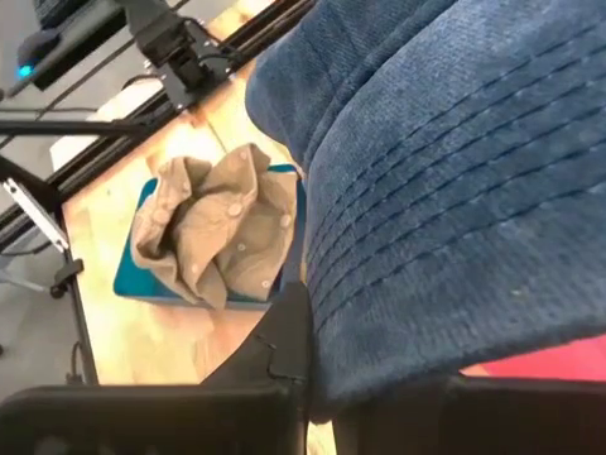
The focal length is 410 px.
Input: Camera-to-spot at (530, 121) range?
Output: From where the picture was taken, the spot at (530, 121) is about 7.0 cm away.
Input: Ranking the spot at (337, 277) and the spot at (152, 202) by distance from the camera, which comes out farther?
Output: Given the spot at (337, 277) and the spot at (152, 202), the farther one from the lens is the spot at (152, 202).
Input: At what distance from the camera does the spot at (13, 156) appear?
Output: The spot at (13, 156) appears at a camera distance of 66.6 cm.
Input: Compute the depth of the spot at (159, 111) in camera coordinates.
Output: In camera coordinates, the spot at (159, 111) has a depth of 75.5 cm.
Input: The spot at (267, 39) nearer to the lens than the spot at (18, 46)?
Output: Yes
